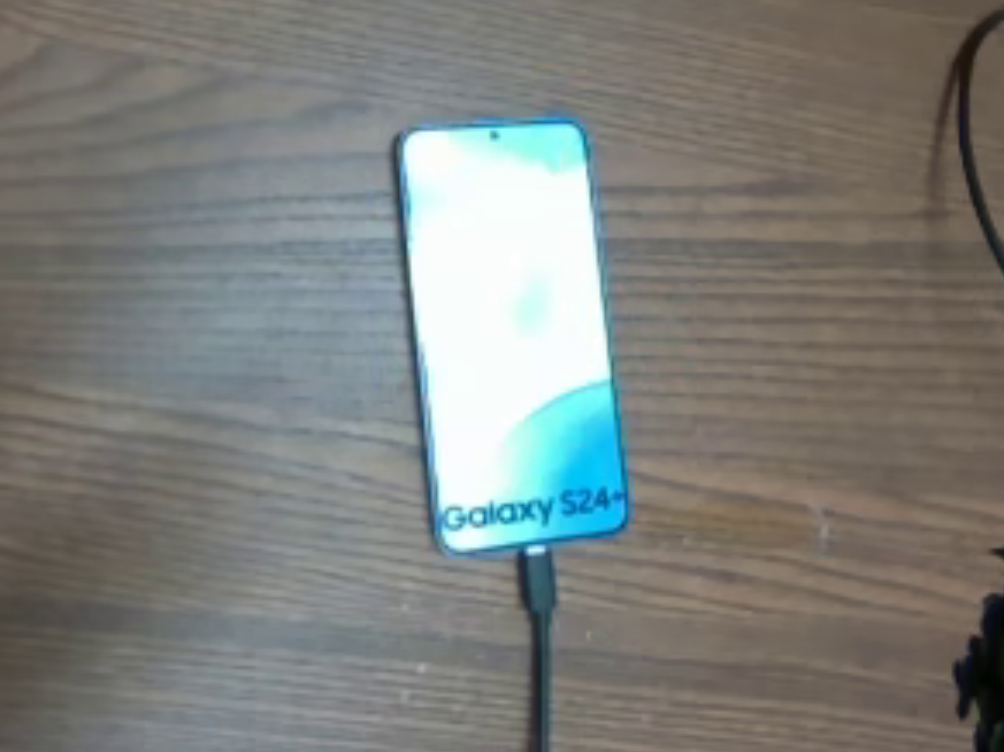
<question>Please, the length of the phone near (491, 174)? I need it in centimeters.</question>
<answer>15.5 centimeters.</answer>
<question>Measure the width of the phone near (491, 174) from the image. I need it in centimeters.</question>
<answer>7.4 centimeters.</answer>
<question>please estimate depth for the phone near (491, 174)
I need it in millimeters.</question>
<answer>422 millimeters.</answer>
